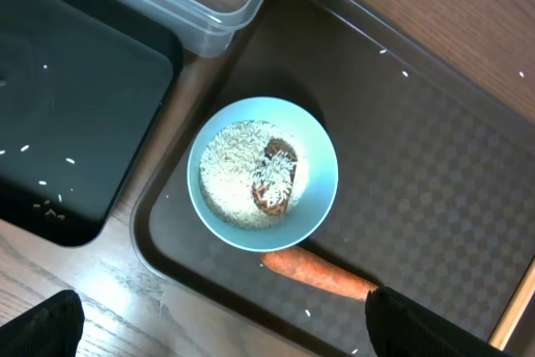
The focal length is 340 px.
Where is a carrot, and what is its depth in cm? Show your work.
Pixel: (292, 261)
Endpoints: (314, 285), (324, 260)
Size in pixels = √((324 − 314)² + (285 − 260)²) = 27 px
Physical size ≈ 2.4 cm
Depth = focal length × physical size ÷ size in pixels = 340 × 2.4 ÷ 27 = 30.2 cm
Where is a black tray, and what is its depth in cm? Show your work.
Pixel: (435, 226)
Endpoints: (278, 333), (431, 56)
Size in pixels = √((431 − 278)² + (333 − 56)²) = 316 px
Physical size ≈ 30.5 cm
Depth = focal length × physical size ÷ size in pixels = 340 × 30.5 ÷ 316 = 32.8 cm
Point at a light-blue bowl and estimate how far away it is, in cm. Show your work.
Pixel: (270, 109)
Endpoints: (262, 98), (262, 251)
Size in pixels = 251 − 98 = 153 px
Physical size ≈ 12.2 cm
Depth = focal length × physical size ÷ size in pixels = 340 × 12.2 ÷ 153 = 27.1 cm
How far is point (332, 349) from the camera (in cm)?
32.5
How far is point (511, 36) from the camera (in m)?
0.340
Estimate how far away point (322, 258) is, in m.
0.320
